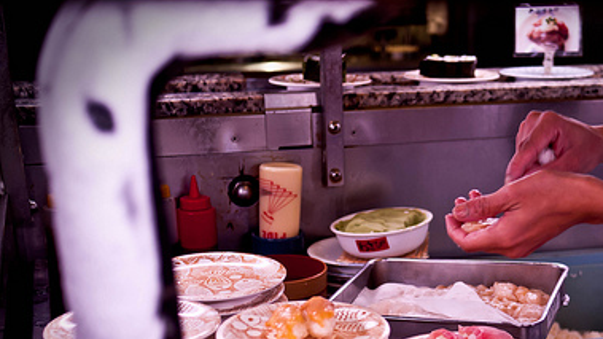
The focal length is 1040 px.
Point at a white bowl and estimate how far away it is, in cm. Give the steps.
Location: (382, 239)
Edges: (339, 242), (427, 234)
Size in the image = √((427 - 339)² + (242 - 234)²) = 88 px
Physical size ≈ 10.3 cm
Depth = focal length · physical size / size in the image = 1040 · 10.3 / 88 = 121.7 cm
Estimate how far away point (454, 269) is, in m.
1.22
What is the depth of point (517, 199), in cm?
88.7
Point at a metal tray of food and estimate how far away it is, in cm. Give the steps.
Location: (468, 276)
Edges: (342, 285), (562, 295)
Size in the image = √((562 - 342)² + (295 - 285)²) = 220 px
Physical size ≈ 25.6 cm
Depth = focal length · physical size / size in the image = 1040 · 25.6 / 220 = 121.0 cm
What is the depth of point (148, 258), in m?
0.53
